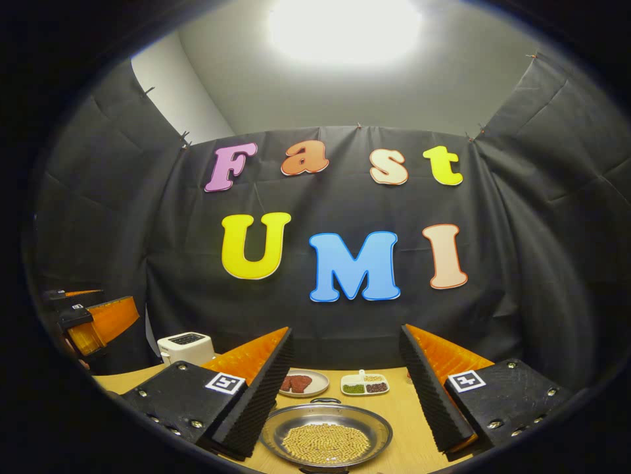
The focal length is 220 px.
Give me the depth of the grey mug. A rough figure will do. I can't answer that: there isn't a grey mug in the photo.
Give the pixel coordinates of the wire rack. I don't see any wire rack in this image.
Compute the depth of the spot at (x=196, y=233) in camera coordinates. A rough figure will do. 0.92 m
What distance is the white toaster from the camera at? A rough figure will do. 0.51 m
